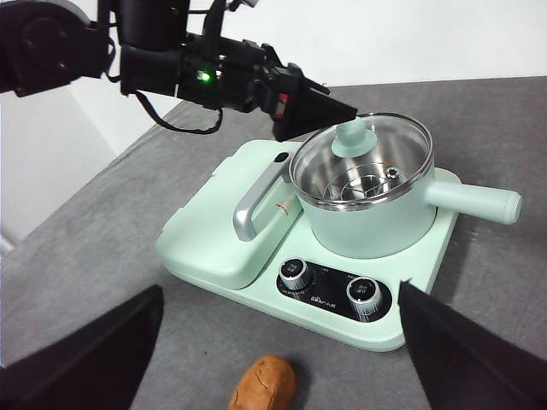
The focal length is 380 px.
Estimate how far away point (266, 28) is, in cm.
87.1
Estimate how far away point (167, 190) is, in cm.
78.7
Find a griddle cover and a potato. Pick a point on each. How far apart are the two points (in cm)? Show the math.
Griddle cover: at (218, 235), depth ≈ 50.0 cm
Potato: at (263, 385), depth ≈ 37.9 cm
Difference in the image plane ≈ 15.2 cm
Depth difference = 50.0 - 37.9 = 12.1 cm
Straight-line distance = sqrt(difference in the image plane^2 + depth difference^2) = sqrt(15.2^2 + 12.1^2) = 19.4 cm
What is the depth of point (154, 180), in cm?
83.7
